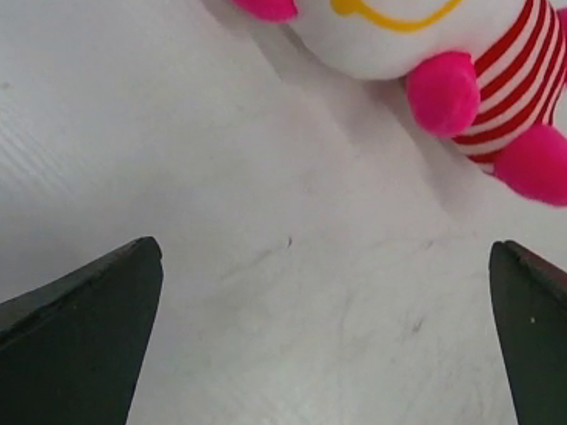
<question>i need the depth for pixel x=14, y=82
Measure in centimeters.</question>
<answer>20.7 centimeters</answer>
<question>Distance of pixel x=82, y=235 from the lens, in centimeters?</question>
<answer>22.3 centimeters</answer>
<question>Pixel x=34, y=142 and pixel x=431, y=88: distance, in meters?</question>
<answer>0.148 meters</answer>
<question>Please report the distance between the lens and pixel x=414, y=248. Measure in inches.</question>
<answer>12.4 inches</answer>
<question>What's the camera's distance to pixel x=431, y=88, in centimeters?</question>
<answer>23.8 centimeters</answer>
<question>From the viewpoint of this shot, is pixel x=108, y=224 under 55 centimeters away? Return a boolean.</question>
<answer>true</answer>
